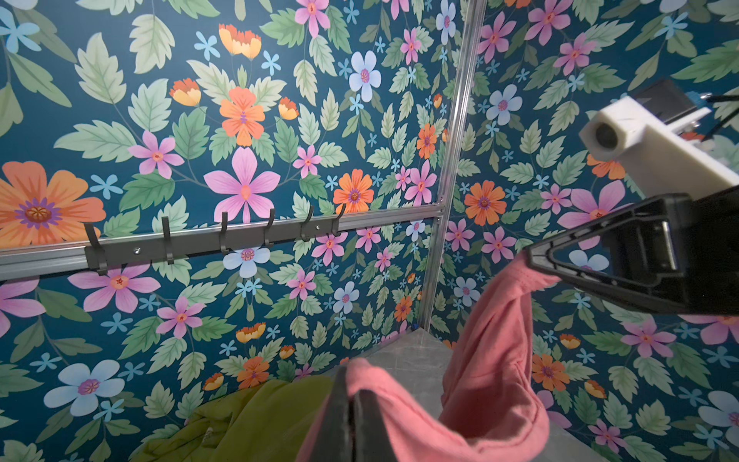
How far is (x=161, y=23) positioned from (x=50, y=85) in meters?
0.147

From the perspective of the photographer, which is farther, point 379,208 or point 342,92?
point 379,208

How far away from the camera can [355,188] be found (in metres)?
0.616

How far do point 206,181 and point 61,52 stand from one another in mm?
199

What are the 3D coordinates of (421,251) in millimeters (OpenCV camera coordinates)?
(220, 55, 854)

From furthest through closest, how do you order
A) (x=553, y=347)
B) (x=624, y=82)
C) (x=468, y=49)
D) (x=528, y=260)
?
1. (x=468, y=49)
2. (x=553, y=347)
3. (x=624, y=82)
4. (x=528, y=260)

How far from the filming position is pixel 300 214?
1.806 ft

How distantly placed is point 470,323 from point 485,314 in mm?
13

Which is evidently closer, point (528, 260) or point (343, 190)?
point (528, 260)

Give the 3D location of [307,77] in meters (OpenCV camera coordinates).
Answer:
(-0.088, -0.270, 0.474)

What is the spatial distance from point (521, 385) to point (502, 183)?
65.8 cm

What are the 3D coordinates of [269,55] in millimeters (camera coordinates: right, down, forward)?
(-142, -278, 427)

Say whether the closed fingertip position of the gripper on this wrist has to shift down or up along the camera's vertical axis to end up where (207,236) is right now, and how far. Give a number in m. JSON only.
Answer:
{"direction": "up", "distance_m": 0.048}

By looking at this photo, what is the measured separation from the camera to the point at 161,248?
38.7cm

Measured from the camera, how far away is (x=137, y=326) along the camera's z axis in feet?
1.406

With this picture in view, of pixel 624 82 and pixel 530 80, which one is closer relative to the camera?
pixel 624 82

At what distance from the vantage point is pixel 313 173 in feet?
1.770

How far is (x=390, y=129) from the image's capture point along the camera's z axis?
630mm

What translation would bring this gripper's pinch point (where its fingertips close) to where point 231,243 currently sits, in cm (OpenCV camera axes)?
(-21.4, -3.5, 35.2)

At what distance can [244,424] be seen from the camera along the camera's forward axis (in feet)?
1.462

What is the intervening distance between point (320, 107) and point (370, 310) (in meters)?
0.532

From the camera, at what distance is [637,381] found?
0.529m

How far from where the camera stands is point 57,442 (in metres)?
0.400

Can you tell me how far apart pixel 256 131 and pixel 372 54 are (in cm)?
29.2

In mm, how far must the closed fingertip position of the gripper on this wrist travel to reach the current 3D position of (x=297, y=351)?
611

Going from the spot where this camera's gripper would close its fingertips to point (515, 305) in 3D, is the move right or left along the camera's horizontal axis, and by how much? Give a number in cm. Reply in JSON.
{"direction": "right", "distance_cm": 11.0}

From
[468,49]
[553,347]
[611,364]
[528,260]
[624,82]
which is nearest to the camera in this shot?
[528,260]
